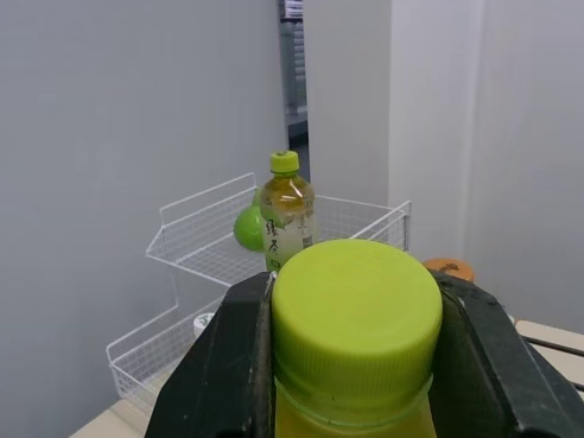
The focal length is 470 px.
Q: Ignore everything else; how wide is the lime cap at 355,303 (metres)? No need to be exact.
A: About 0.03 m, judging by the image.
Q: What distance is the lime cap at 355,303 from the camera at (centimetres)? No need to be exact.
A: Around 8 cm.
